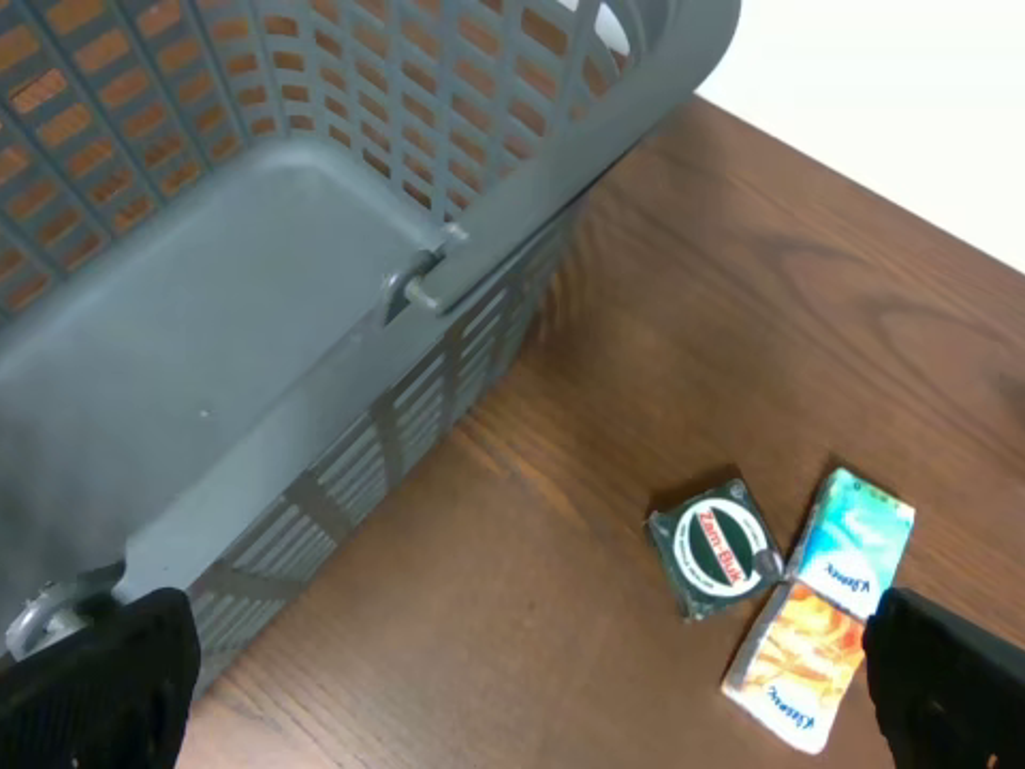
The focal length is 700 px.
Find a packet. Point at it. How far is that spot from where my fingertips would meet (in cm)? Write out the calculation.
Where the fingertips would meet: pixel (520, 631), depth ≈ 9.5 cm
Packet: pixel (799, 658), depth ≈ 37.5 cm
Forward = object depth - fingertip depth = 37.5 - 9.5 = 28.0 cm
Right of the fingertips ≈ 14.9 cm
Down from the fingertips ≈ 11.5 cm
Straight-line distance = √(forward² + right² + down²) = √(28.0² + 14.9² + 11.5²) = 33.7 cm
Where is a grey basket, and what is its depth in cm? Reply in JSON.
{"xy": [291, 171], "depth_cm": 48.8}
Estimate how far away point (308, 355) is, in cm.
43.9
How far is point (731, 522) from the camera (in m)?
0.405
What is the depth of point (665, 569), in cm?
41.5
